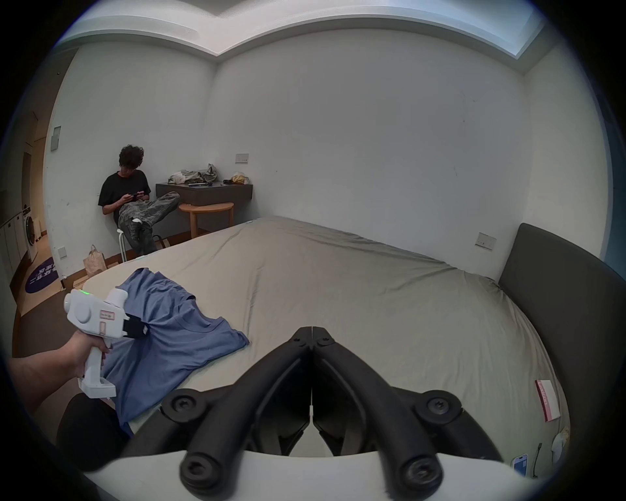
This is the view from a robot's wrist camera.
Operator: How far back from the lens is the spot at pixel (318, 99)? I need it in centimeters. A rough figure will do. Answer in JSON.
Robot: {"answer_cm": 113}
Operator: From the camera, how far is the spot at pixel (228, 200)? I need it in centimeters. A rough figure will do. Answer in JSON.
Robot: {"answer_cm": 141}
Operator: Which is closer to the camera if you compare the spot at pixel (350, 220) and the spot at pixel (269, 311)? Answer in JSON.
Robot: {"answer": "spot at pixel (269, 311)"}
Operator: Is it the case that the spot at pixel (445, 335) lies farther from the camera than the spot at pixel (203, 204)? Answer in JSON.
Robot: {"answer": false}
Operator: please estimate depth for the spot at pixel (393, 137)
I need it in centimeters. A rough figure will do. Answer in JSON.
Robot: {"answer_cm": 104}
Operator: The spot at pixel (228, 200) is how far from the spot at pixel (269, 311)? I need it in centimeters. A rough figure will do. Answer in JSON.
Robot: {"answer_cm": 121}
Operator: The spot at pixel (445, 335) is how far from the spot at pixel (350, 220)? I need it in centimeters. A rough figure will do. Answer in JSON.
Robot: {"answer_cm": 102}
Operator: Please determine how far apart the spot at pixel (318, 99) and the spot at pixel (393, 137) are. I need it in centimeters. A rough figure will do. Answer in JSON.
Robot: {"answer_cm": 67}
